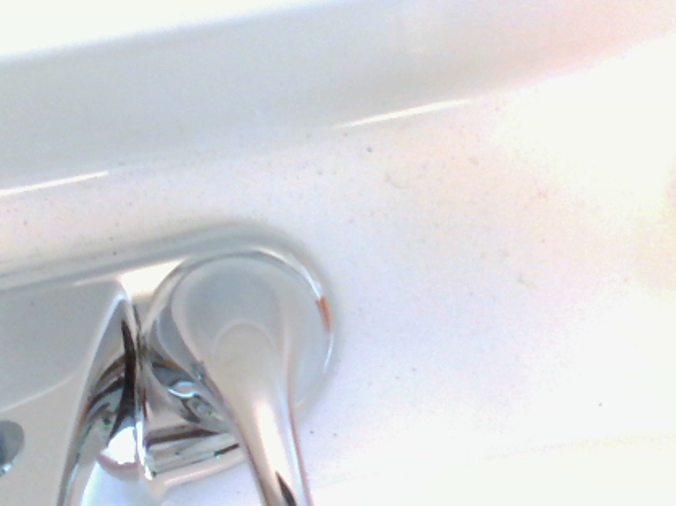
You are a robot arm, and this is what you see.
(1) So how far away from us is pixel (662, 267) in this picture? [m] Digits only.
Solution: 0.231
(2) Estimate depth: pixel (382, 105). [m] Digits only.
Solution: 0.221
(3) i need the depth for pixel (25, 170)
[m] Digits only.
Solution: 0.210
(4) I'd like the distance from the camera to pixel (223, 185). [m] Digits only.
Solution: 0.218
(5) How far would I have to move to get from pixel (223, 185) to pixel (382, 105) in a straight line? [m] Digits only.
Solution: 0.040
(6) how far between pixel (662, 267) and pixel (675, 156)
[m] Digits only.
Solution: 0.027
